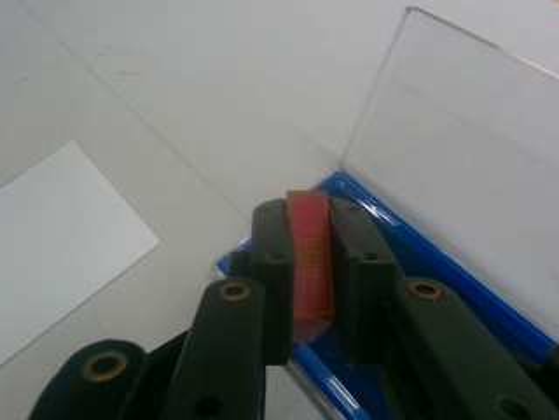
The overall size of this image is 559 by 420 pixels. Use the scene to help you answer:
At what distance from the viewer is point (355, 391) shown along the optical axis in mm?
147

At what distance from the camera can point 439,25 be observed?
29.2 cm

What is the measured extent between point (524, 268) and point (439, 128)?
9.5 cm

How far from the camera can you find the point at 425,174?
21.8cm

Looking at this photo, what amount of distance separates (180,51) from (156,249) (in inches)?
6.73

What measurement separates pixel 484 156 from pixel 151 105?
216mm

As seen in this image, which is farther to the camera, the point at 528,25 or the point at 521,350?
the point at 528,25

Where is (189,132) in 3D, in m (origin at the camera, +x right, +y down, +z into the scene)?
(-0.059, -0.051, 0.246)

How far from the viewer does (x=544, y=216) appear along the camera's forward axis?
200 millimetres

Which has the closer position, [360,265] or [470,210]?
[360,265]

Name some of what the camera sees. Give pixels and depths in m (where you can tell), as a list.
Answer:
- small red block (311, 258)
- flat blue case (435, 270): 0.171 m

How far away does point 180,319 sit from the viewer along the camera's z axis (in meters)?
0.181

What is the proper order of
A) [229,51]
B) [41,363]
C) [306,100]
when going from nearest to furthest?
[41,363] < [306,100] < [229,51]

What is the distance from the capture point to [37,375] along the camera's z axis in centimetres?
17.0

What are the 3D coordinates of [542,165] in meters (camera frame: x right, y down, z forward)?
(0.149, -0.025, 0.217)

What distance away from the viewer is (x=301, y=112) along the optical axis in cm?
25.0

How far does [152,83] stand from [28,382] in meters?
0.202

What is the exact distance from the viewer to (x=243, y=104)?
25.7cm
